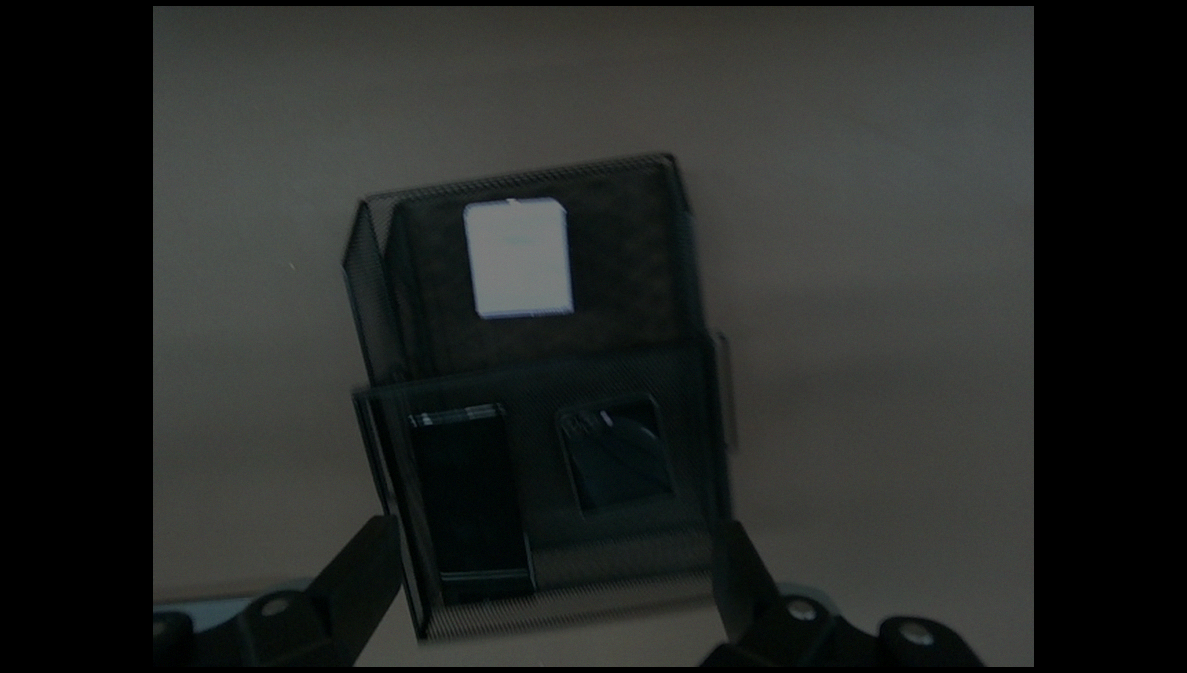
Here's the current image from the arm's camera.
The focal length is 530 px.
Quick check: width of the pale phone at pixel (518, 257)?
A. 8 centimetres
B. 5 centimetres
A.
